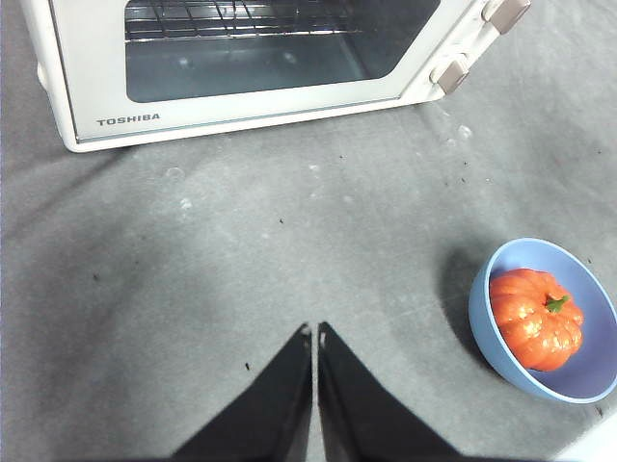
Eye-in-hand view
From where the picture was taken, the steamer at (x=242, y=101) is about 34.2 centimetres away.
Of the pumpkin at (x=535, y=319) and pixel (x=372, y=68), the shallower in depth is the pumpkin at (x=535, y=319).
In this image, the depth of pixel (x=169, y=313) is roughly 31.0 centimetres.
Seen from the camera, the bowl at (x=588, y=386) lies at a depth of 34.6 centimetres.
